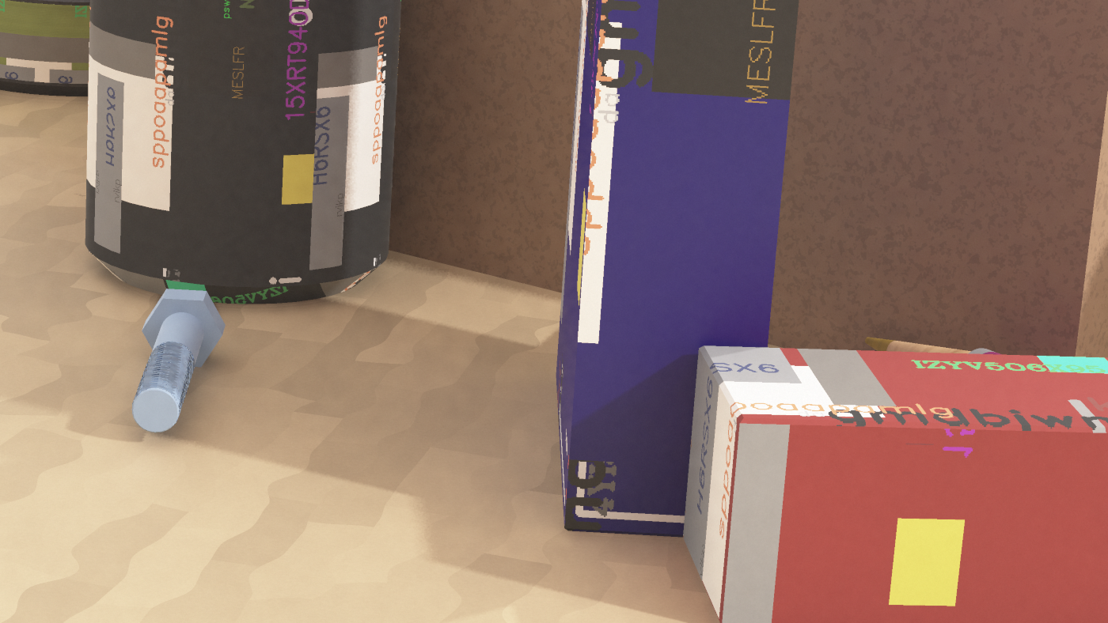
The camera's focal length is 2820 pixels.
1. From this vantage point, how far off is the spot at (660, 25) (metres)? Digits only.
0.52
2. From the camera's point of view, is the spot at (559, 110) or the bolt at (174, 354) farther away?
spot at (559, 110)
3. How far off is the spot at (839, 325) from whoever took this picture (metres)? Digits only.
0.67
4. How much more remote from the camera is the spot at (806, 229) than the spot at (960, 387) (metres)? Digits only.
0.15
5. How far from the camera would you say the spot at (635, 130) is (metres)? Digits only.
0.53
